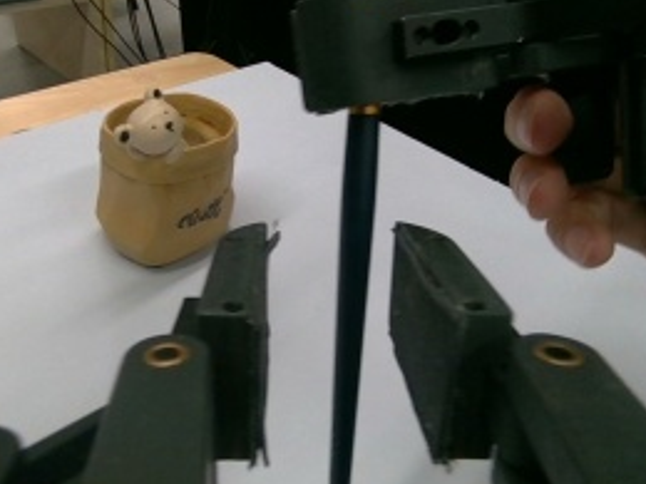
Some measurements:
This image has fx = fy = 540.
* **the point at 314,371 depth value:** 27.9 cm.
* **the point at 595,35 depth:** 10.6 cm.
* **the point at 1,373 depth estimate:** 24.5 cm.
